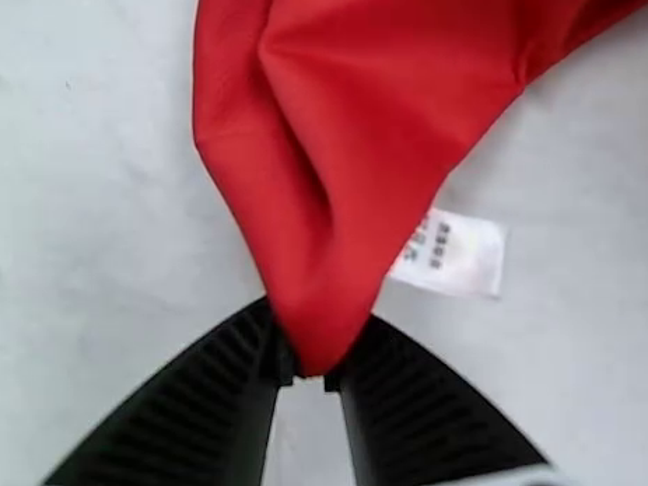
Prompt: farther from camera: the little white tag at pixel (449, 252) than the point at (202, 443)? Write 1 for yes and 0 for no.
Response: 1

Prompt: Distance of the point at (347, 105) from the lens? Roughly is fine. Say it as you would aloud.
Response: thirteen centimetres

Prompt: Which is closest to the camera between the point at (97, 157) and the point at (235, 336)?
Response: the point at (235, 336)

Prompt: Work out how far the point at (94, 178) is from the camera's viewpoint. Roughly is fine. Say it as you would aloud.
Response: nineteen centimetres

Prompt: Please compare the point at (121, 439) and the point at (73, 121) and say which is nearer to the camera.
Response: the point at (121, 439)

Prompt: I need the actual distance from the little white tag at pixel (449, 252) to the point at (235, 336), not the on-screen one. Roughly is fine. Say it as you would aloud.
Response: six centimetres

